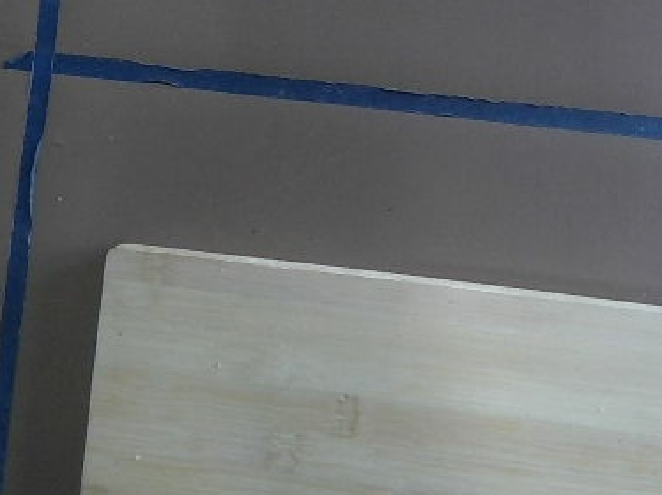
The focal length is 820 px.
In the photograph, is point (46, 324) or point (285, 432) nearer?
point (285, 432)

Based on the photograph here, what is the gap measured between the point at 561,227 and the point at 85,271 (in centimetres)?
22.3

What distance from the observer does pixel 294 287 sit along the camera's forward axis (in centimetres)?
37.1

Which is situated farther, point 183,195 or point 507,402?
point 183,195

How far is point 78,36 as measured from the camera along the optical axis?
390mm

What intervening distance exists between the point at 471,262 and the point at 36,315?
207 mm

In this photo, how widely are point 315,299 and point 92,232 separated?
11.3cm

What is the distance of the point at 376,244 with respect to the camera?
379mm

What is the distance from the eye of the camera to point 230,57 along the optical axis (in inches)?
14.99

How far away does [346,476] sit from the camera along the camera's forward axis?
37.3cm

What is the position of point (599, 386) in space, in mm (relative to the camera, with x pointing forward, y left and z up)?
(357, -117, -61)

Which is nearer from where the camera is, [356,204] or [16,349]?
[356,204]

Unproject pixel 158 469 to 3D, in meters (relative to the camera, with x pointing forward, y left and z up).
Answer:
(0.384, 0.077, -0.099)

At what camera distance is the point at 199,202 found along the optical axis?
38.8 cm

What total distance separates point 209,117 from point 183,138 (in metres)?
0.02

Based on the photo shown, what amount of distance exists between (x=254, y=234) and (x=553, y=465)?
0.17m

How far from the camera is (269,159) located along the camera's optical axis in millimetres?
382

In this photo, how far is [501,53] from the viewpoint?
0.36 metres

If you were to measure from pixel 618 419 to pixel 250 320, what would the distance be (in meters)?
0.17

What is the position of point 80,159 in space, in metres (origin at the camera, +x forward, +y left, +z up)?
(0.394, 0.118, 0.042)

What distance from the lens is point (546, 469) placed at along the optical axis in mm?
362
